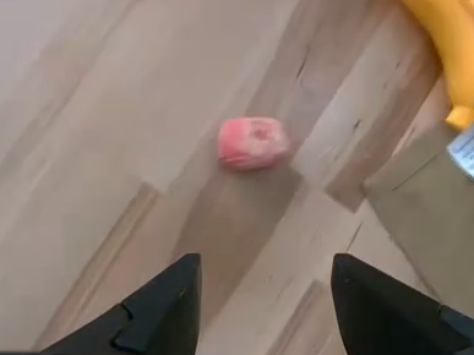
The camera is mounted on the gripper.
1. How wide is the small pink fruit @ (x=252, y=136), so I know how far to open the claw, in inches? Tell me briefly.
In reality, the small pink fruit @ (x=252, y=136) is 0.9 in wide.
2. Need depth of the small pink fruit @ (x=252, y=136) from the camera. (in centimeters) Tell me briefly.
Along the camera's viewing axis, the small pink fruit @ (x=252, y=136) is 18.1 cm out.
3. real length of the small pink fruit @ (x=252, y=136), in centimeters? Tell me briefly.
A ruler laid along the small pink fruit @ (x=252, y=136) would read about 3.4 cm.
